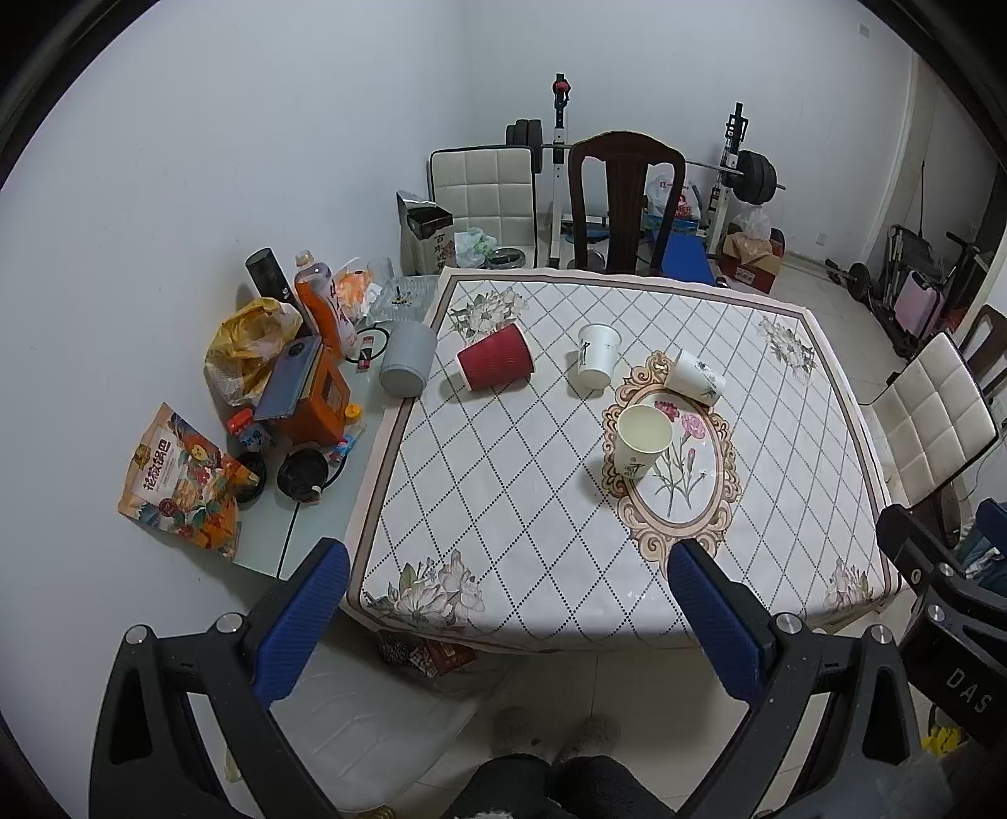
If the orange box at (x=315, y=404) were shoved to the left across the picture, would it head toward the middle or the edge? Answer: The edge
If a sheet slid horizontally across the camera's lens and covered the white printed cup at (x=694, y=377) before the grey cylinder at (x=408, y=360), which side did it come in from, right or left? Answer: Right
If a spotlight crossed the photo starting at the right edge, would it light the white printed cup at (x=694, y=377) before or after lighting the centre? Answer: Before
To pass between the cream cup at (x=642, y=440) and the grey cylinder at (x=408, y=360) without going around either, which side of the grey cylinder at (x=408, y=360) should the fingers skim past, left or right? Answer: Right
